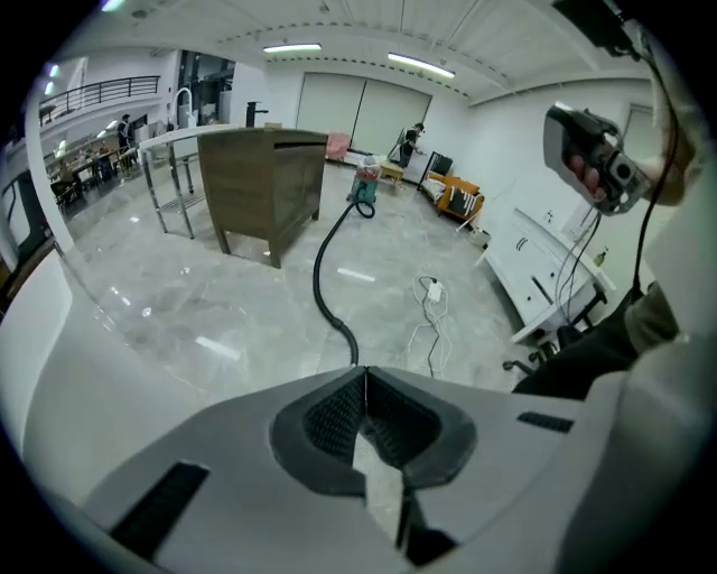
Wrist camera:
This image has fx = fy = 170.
how much further back is the vacuum cleaner at pixel <364, 187> compared to point <420, 341>
No need to be exact.
1123 mm
Find the distance between the hose and the camera. No need to be exact.
970 mm
